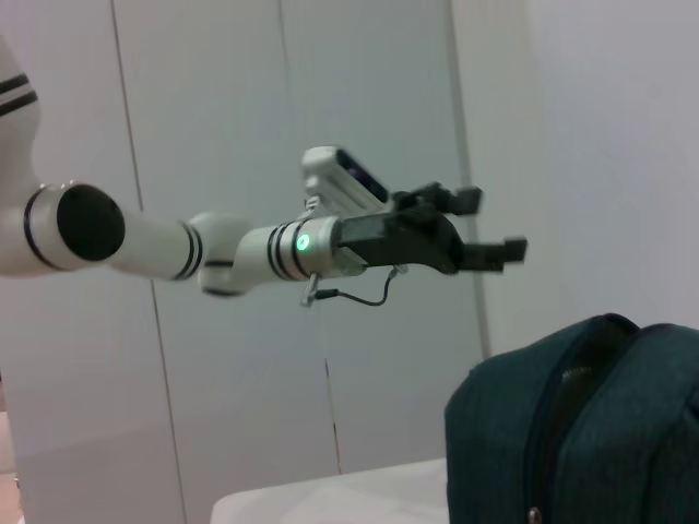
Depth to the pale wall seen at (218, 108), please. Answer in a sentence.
The pale wall seen at (218, 108) is at a depth of 59.1 inches.
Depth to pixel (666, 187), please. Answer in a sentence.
Pixel (666, 187) is at a depth of 31.6 inches.
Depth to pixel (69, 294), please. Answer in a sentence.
Pixel (69, 294) is at a depth of 59.8 inches.
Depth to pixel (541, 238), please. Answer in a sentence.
Pixel (541, 238) is at a depth of 45.8 inches.
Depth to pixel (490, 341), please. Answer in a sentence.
Pixel (490, 341) is at a depth of 60.4 inches.
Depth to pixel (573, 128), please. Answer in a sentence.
Pixel (573, 128) is at a depth of 38.5 inches.
